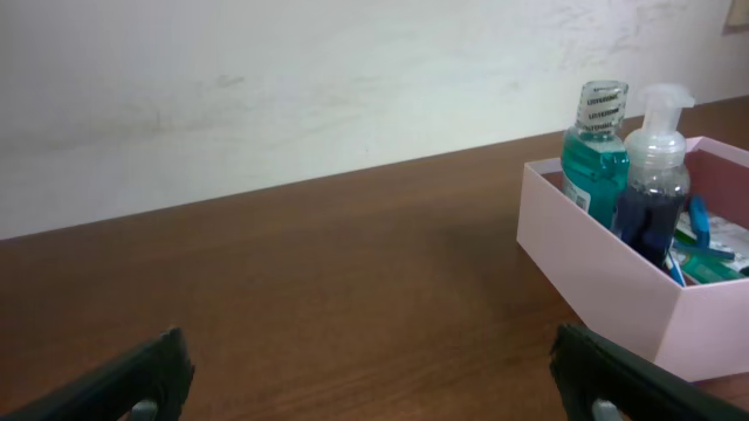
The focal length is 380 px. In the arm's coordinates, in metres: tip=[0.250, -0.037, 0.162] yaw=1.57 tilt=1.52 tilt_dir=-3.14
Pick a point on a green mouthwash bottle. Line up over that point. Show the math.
Green mouthwash bottle: pixel (593, 156)
Spot straight below the gripper: below the picture
Gap right in the picture ≈ 0.164 m
Gap up in the picture ≈ 0.208 m
Picture right, in the arm's axes = (cos(yaw), sin(yaw)) = (cos(1.57), sin(1.57)) = (0.001, 1.000)
Picture up, in the arm's axes = (-sin(yaw), cos(yaw)) = (-1.000, 0.001)
Move = gap right × picture right + gap up × picture up = 0.164 × (0.001, 1.000) + 0.208 × (-1.000, 0.001) = (-0.208, 0.164) m
Target = tip + move = (0.250, -0.037) + (-0.208, 0.164) = (0.042, 0.127) m
Distance to move = √((-0.208)² + 0.164²) = 0.265 m
Lined up before the move (within 0.02 m)? 0.265 ≥ 0.02, so no
